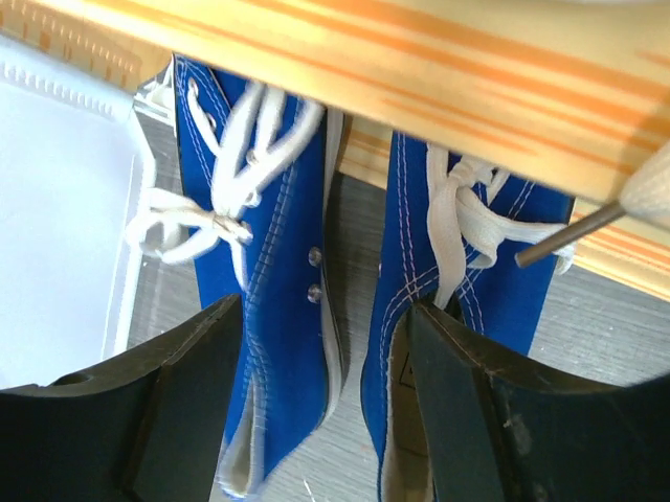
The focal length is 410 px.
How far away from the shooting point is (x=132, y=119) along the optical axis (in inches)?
8.42

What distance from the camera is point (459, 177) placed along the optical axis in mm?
129

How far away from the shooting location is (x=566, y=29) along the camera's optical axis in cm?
6.7

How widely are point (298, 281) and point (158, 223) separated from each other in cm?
7.2

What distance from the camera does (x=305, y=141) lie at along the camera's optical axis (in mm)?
172

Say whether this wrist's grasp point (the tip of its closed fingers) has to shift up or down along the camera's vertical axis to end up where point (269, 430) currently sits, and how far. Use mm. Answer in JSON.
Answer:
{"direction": "down", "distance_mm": 57}

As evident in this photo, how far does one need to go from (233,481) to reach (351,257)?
124 mm

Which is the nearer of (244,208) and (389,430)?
(389,430)

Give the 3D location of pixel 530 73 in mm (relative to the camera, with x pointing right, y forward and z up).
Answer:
(34, 69, 31)

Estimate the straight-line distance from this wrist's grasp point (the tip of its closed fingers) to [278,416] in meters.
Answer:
0.06

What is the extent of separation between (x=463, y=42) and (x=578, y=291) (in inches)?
6.83

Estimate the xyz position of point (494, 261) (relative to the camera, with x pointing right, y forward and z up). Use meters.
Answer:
(0.058, 0.143, -0.002)

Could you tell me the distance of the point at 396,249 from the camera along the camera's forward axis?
141 millimetres

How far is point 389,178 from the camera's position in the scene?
0.15m

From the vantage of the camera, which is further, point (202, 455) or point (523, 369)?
point (202, 455)

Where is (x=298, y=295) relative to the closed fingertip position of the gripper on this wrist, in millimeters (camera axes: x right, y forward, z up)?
(-11, 34, 0)

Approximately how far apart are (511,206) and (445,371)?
67 millimetres

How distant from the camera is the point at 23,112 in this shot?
161 millimetres

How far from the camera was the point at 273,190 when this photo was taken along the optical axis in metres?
0.17

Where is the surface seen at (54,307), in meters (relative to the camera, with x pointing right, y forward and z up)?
(-0.138, 0.205, -0.026)

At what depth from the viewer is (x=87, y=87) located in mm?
186

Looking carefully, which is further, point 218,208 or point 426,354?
point 218,208

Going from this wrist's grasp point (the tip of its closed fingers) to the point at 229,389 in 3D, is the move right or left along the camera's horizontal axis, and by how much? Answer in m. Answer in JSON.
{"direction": "left", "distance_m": 0.030}

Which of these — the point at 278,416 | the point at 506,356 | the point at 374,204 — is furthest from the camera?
the point at 374,204

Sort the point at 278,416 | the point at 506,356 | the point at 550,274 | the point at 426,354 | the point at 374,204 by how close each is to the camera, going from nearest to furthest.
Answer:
the point at 506,356, the point at 426,354, the point at 550,274, the point at 278,416, the point at 374,204

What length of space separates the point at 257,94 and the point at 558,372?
0.15 m

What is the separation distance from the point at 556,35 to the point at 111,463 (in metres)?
0.10
